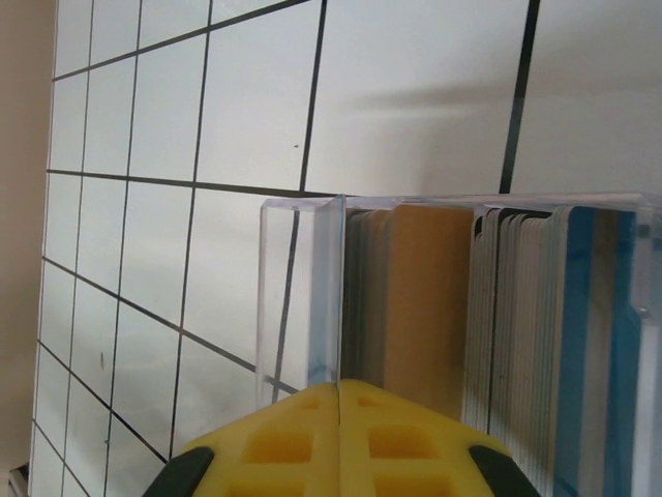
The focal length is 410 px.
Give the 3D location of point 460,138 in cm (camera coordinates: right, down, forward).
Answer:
(5.0, -4.4, 15.6)

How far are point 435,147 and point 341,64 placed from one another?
0.219ft

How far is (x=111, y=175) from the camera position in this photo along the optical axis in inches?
13.99

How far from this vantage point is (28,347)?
51.7 centimetres

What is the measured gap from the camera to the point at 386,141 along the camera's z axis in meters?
0.18

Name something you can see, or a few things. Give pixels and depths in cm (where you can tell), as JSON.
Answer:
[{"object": "clear plastic case", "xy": [300, 291]}, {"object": "credit cards", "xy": [424, 300], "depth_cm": 10.6}]

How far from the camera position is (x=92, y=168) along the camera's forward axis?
381 mm

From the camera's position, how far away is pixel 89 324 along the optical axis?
0.38m

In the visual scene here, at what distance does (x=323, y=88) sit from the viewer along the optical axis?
20.0 cm

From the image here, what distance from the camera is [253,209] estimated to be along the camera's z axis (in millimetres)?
233

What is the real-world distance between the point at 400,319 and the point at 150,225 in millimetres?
259

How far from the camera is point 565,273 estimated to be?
0.292 ft

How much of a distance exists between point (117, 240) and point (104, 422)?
16.4 centimetres

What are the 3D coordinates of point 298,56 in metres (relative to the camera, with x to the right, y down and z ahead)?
(-0.017, -0.102, 0.211)

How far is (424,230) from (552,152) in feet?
0.21

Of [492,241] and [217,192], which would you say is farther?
[217,192]

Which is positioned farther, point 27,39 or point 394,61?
point 27,39

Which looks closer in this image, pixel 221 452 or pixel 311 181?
pixel 221 452
